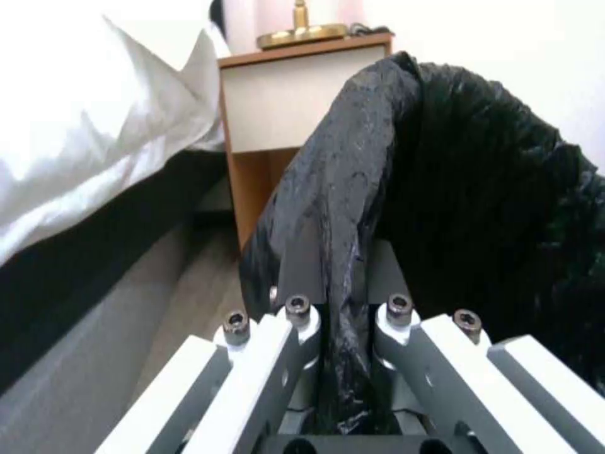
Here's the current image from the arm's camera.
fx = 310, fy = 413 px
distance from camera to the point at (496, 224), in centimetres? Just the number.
20.7
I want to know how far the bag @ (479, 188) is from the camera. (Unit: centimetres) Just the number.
19.4
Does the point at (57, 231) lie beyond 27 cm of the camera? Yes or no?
Yes
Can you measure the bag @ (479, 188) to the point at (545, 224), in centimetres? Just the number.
5.5
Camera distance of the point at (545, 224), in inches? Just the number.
8.1
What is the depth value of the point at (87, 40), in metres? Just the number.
0.403
